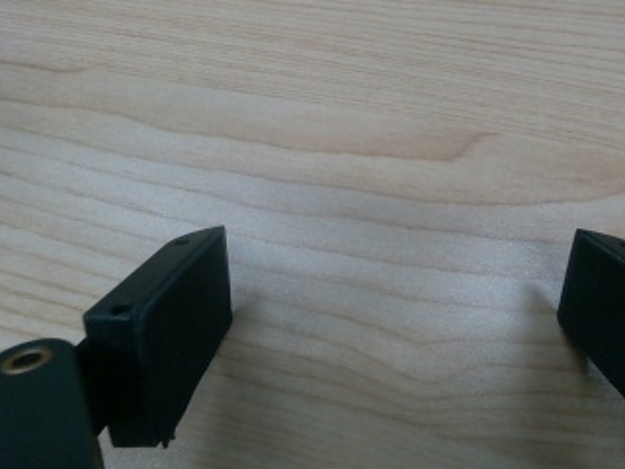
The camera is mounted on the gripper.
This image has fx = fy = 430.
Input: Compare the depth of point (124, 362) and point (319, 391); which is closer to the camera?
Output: point (124, 362)
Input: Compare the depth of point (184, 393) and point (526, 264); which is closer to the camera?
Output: point (184, 393)
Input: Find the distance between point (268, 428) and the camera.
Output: about 93 millimeters
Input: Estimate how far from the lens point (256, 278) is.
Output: about 109 millimeters
